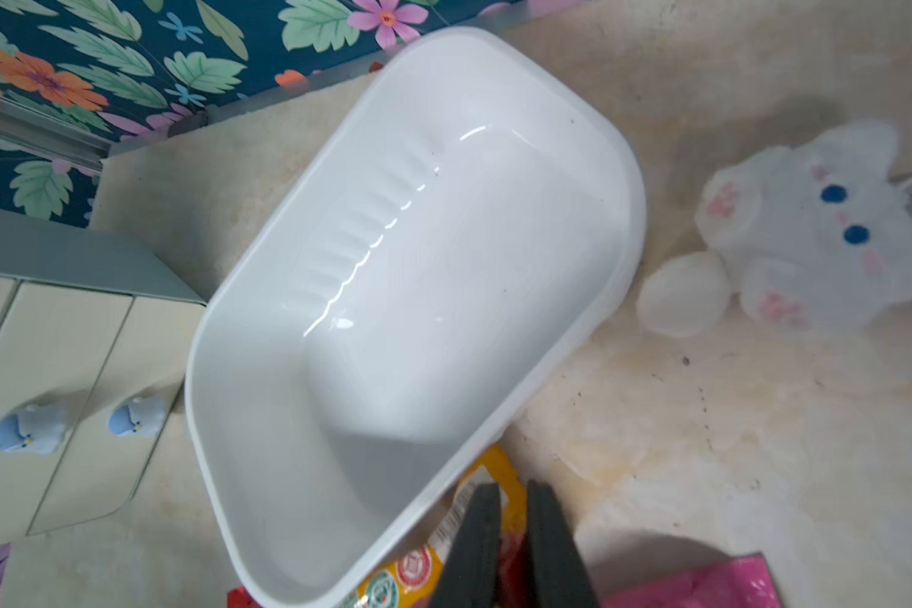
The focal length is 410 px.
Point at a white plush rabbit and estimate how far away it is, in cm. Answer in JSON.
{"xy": [815, 234], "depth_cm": 14.4}
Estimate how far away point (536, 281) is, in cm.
21.9
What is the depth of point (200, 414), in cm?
21.0
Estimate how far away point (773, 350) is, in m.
0.17
